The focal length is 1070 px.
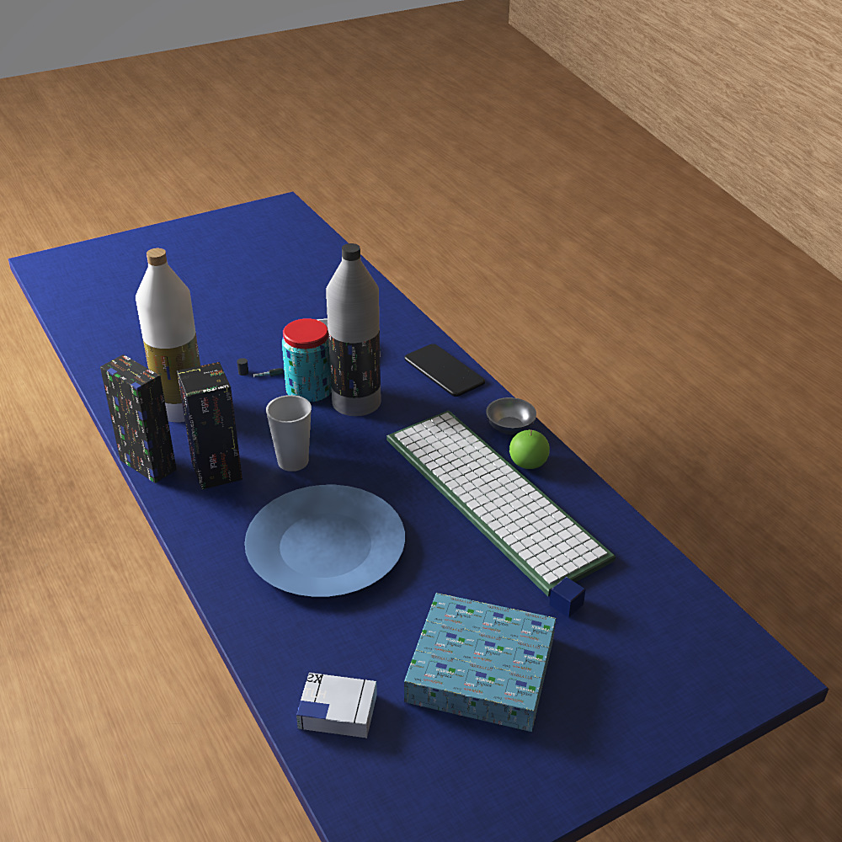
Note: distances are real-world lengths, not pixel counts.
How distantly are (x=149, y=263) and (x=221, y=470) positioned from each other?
0.352 m

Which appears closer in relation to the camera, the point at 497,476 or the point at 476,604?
the point at 476,604

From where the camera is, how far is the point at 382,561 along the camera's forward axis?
1.588 metres

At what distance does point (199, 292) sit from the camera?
2217mm

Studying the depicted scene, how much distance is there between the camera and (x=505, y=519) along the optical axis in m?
1.656

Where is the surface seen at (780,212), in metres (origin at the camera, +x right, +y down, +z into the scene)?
(1.391, -0.807, 4.137)

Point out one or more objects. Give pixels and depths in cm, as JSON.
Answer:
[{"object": "keyboard", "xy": [501, 502], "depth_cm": 168.8}]

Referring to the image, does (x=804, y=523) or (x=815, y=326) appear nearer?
(x=804, y=523)

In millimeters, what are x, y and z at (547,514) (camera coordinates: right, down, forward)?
(198, 146, 1666)

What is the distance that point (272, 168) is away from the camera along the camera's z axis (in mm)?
4590

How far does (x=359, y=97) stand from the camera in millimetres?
5248

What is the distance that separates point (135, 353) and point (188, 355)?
0.281 meters

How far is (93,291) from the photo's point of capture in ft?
7.272

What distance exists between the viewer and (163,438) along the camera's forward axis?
1.715 meters

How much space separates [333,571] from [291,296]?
79.8 cm

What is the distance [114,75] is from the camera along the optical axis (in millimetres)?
5458

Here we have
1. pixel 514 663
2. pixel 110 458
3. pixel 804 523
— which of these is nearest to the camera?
pixel 514 663

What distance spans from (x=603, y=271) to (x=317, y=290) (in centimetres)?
192.8
